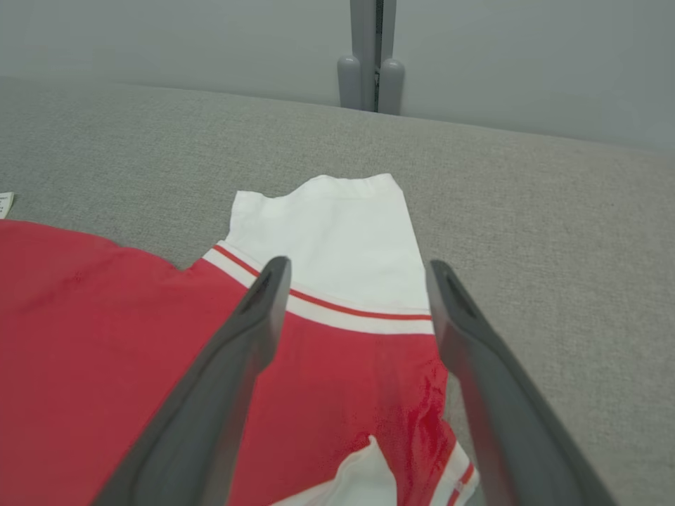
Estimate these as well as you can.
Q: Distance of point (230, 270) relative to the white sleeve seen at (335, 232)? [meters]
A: That's roughly 0.073 meters.
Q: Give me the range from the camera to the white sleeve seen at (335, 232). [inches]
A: 9.4 inches.
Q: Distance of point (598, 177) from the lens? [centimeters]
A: Roughly 26.1 centimeters from the viewpoint.
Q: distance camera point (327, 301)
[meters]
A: 0.216 meters or so.
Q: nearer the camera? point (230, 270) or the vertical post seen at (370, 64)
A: Should be point (230, 270).
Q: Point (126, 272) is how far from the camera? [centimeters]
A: That's 23.7 centimeters.
